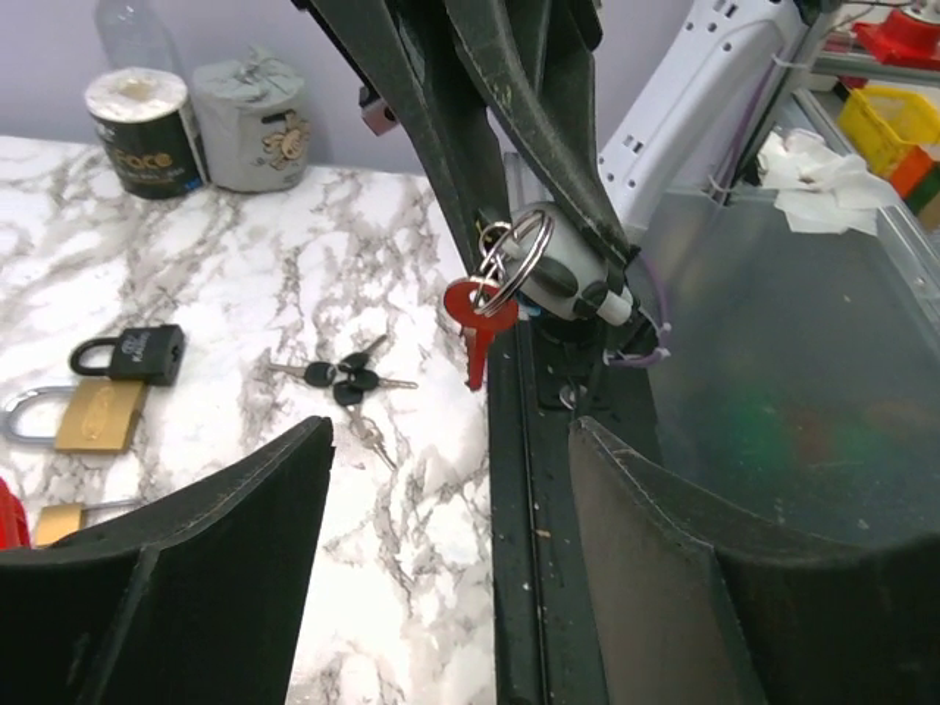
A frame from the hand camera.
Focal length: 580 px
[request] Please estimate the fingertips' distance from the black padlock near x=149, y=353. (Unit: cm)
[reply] Around 43.7 centimetres
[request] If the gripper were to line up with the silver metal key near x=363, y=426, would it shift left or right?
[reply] Left
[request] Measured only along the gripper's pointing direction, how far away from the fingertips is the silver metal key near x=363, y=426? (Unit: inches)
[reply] Around 7.7 inches
